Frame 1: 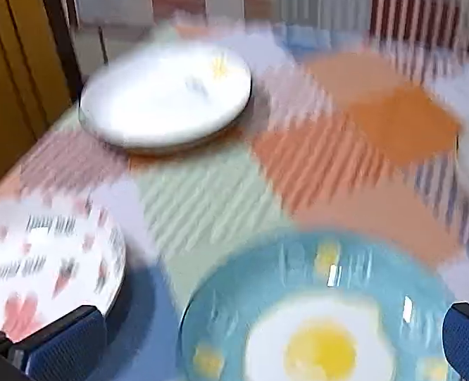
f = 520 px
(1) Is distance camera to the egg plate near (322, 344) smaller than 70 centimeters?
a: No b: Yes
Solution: b
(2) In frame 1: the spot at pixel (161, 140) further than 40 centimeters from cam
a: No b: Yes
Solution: b
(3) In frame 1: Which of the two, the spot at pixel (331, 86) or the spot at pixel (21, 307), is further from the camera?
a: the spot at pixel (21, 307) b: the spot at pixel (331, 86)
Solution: b
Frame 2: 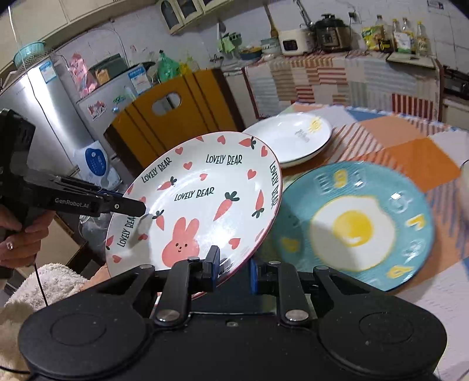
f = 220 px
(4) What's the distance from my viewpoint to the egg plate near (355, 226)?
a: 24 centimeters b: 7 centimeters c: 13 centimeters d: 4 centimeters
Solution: a
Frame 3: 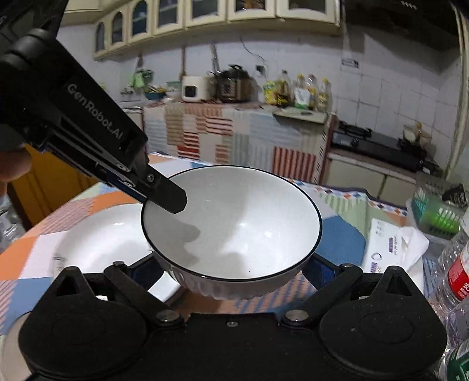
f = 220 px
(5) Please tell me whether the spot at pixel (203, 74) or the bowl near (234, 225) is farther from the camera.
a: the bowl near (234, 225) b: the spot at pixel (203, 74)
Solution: b
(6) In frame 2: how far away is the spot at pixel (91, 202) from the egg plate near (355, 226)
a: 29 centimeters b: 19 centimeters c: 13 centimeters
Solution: a
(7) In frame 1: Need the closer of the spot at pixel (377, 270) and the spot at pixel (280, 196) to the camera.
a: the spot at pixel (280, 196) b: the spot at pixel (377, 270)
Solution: b
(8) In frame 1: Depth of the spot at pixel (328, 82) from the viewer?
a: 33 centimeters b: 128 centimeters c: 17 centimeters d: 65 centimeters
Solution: d
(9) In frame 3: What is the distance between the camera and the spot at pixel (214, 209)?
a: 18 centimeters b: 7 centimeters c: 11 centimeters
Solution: a
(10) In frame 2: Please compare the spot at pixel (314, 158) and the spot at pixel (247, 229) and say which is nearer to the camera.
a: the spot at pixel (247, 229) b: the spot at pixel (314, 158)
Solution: a
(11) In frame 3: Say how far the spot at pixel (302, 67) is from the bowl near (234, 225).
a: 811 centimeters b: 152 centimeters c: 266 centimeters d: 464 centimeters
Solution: b
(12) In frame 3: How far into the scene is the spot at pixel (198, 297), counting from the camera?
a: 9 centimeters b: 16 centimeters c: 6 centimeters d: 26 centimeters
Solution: d
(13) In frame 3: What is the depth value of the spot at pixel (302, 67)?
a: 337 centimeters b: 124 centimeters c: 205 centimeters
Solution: b
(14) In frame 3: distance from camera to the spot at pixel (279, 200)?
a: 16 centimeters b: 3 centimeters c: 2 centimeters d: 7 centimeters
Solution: a
